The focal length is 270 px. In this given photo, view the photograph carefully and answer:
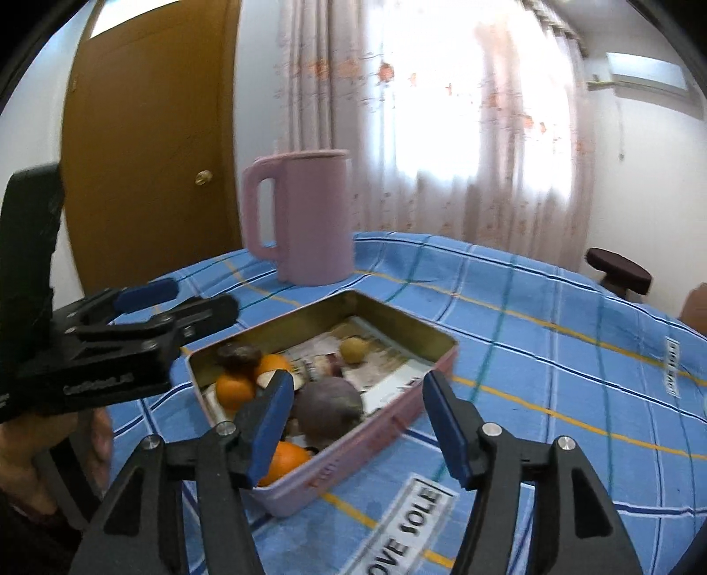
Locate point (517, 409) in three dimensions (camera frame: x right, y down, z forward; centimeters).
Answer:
(14.4, 9.4, 20.0)

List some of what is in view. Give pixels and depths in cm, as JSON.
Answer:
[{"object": "white label", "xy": [408, 526], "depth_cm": 12.4}, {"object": "blue checked tablecloth", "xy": [552, 345], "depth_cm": 27.0}]

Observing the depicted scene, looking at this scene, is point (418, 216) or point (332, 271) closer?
point (332, 271)

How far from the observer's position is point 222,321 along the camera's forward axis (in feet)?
0.427

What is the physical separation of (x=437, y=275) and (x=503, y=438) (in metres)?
0.365

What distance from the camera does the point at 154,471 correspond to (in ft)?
0.163

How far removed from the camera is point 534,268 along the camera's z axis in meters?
0.349

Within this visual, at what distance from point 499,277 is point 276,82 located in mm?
941

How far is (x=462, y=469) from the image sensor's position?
2.58 inches

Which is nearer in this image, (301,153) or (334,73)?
(301,153)

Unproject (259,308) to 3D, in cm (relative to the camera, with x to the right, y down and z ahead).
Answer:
(-13.5, 0.6, 36.2)

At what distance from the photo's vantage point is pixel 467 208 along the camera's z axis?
4.156 ft

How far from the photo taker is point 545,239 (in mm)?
1586

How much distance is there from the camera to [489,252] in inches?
15.74

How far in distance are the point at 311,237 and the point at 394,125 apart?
2.676 feet

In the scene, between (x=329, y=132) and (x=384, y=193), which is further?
(x=384, y=193)

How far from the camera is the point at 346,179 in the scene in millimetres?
396

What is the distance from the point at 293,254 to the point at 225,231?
750 mm
